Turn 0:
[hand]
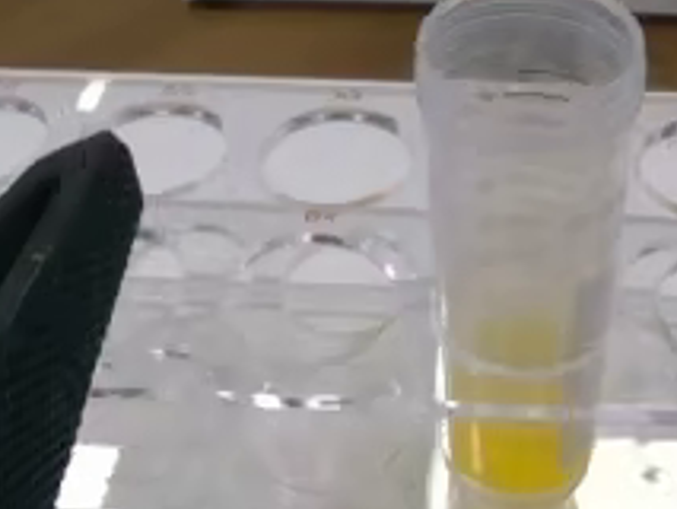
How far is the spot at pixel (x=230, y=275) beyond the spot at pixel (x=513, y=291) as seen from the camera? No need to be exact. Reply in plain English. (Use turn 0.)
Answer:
It's 0.05m farther away.
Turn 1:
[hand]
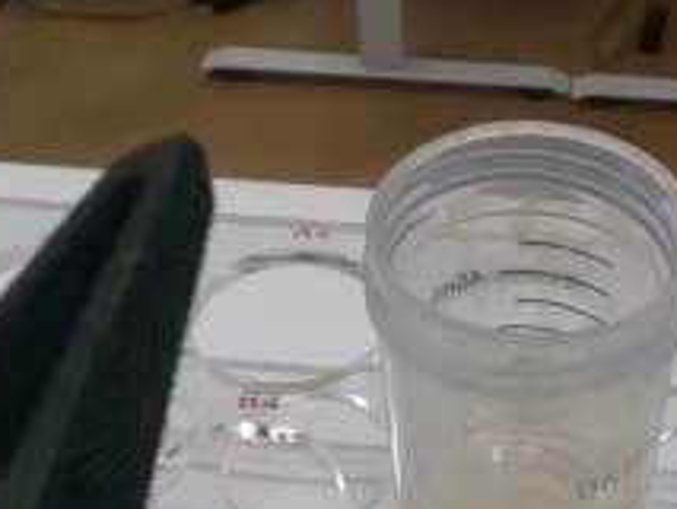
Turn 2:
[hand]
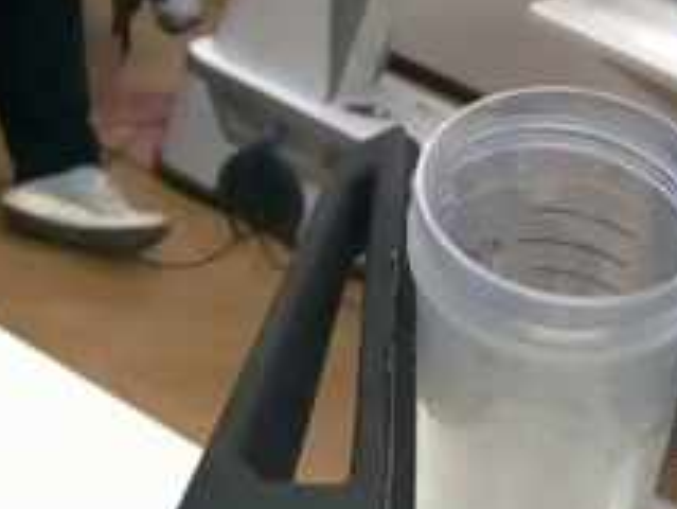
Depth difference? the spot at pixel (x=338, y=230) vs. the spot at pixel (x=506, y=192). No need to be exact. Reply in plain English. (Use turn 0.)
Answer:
Around 0.06m, I think.
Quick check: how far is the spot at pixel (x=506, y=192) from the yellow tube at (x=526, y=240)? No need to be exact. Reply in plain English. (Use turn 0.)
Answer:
Close to 0.01m.
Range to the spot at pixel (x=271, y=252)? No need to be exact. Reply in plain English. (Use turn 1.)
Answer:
It's about 0.18m away.
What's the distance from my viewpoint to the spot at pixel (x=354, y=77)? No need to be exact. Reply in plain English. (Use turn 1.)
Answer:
Roughly 1.65m.
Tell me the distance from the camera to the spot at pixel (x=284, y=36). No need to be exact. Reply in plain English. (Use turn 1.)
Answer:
1.78m from the camera.
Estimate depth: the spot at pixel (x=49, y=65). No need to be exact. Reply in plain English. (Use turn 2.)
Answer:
That's 1.80m.
